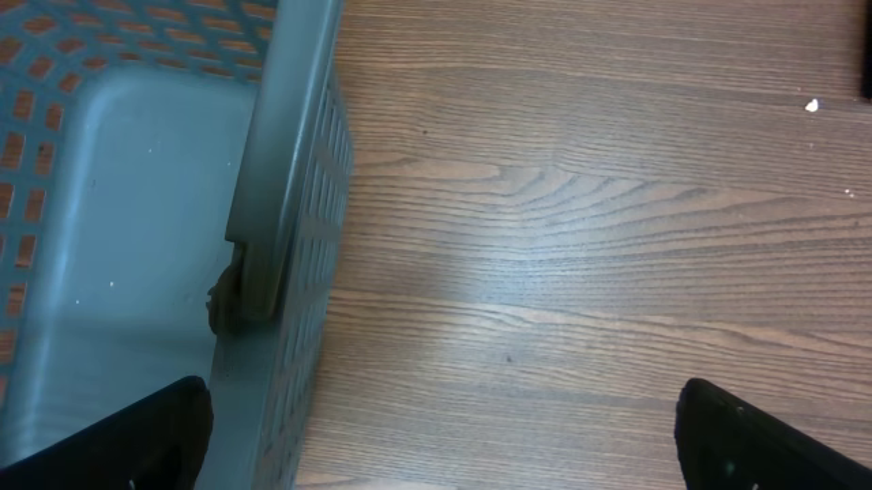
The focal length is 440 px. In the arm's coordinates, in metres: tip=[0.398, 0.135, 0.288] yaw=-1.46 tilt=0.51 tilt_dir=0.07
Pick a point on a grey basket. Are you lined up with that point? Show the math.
Grey basket: at (143, 174)
Where the gripper would land: (430, 301)
Gap right in the picture ~ -0.254 m
Gap up in the picture ~ 0.109 m
Picture right, in the arm's axes = (cos(yaw), sin(yaw)) = (cos(-1.46), sin(-1.46)) = (0.111, -0.994)
Picture up, in the arm's axes = (-sin(yaw), cos(yaw)) = (0.994, 0.111)
Move = gap right * picture right + gap up * picture up = -0.254 * (0.111, -0.994) + 0.109 * (0.994, 0.111) = (0.080, 0.265) m
New position = tip + move = (0.398, 0.135) + (0.080, 0.265) = (0.478, 0.400) m
Distance to move = sqrt(0.080**2 + 0.265**2) = 0.277 m
Lined up (within 0.02 m)? 0.277 >= 0.02, so no
